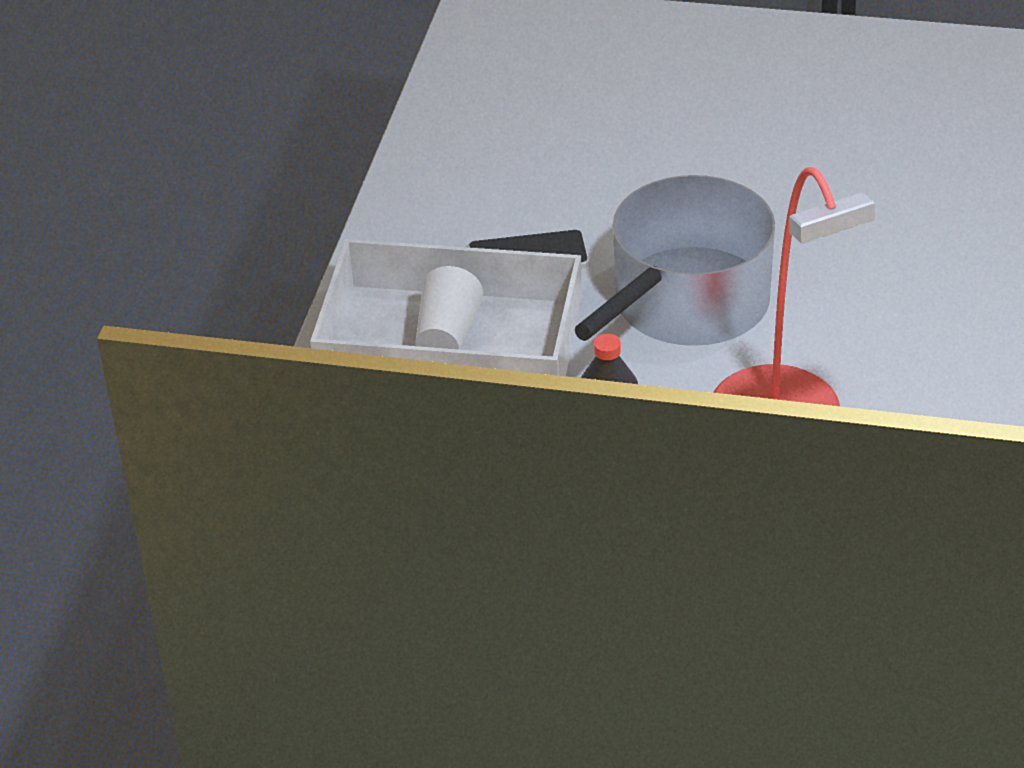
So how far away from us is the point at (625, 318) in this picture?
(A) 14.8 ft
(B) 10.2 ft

B

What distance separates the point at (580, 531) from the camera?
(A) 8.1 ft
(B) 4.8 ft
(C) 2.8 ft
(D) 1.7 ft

A

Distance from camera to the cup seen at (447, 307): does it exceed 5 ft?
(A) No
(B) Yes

B

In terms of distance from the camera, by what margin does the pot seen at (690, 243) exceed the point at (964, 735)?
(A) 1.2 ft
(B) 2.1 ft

B

